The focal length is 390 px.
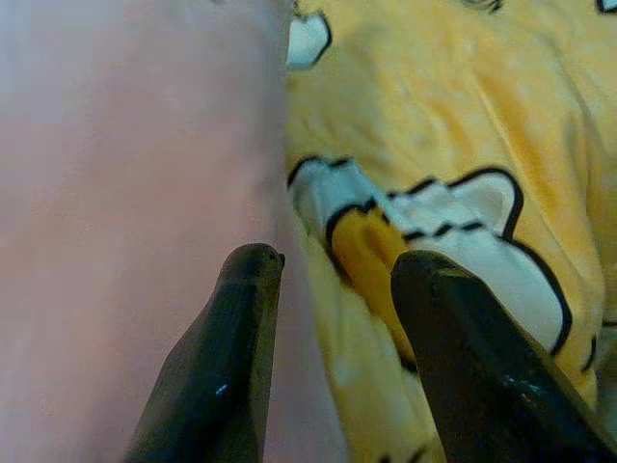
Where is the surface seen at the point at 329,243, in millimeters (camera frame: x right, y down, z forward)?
(11, 9, 224)

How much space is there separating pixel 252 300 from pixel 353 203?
0.167 m

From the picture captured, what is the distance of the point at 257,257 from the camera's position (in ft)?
0.302

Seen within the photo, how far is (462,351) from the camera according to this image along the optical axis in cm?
6.7

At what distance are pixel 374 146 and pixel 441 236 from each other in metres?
0.084

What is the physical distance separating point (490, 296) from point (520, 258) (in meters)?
0.170

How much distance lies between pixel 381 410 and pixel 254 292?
13.0 cm

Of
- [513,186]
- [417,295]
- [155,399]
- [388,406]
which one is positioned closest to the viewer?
[155,399]

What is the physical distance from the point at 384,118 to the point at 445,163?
6.0cm

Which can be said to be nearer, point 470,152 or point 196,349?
point 196,349

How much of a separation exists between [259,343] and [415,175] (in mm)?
214

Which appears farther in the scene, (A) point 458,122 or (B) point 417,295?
(A) point 458,122

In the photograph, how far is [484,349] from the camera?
6.3 cm

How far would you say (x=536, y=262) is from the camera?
22.1 cm

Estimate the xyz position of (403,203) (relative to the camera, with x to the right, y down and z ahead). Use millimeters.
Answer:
(58, -16, 244)

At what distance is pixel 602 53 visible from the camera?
12.41 inches

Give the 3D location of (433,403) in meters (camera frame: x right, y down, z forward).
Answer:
(0.027, 0.038, 0.084)

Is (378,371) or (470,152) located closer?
(378,371)

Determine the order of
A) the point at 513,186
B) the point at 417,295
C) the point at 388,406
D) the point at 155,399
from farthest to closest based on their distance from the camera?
the point at 513,186 > the point at 388,406 > the point at 417,295 > the point at 155,399

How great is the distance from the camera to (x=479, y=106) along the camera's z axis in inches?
11.13

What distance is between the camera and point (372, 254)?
8.50 inches

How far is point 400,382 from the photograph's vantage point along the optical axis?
183 mm

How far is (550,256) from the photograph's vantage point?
8.69 inches
